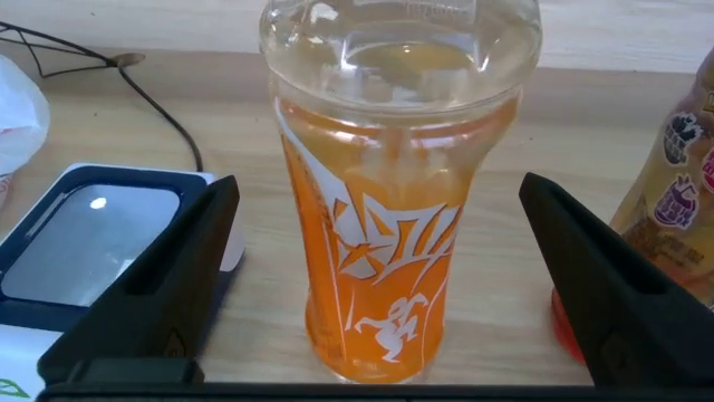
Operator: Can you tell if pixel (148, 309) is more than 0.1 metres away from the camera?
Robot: No
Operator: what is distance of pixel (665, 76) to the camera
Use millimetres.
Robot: 421 millimetres
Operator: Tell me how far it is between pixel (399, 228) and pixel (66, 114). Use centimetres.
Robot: 44.8 centimetres
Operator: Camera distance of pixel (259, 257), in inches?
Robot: 9.7 inches
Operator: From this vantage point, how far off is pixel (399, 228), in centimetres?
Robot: 10.1 centimetres
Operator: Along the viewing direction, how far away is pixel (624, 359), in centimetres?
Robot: 7.6 centimetres
